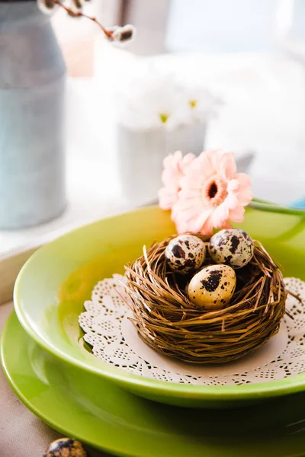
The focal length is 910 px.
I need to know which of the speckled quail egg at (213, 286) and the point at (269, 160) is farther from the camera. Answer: The point at (269, 160).
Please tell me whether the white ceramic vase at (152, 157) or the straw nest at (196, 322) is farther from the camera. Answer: The white ceramic vase.
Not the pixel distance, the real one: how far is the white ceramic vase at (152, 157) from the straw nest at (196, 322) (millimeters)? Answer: About 299 mm.
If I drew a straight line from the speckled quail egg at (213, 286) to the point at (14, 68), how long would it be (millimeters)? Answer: About 269 mm.
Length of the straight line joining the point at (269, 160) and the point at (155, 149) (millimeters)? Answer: About 233 mm.
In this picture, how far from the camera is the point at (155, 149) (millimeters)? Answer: About 805 mm.
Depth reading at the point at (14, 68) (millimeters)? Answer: About 706 mm.
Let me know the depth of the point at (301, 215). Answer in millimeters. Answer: About 668 mm.
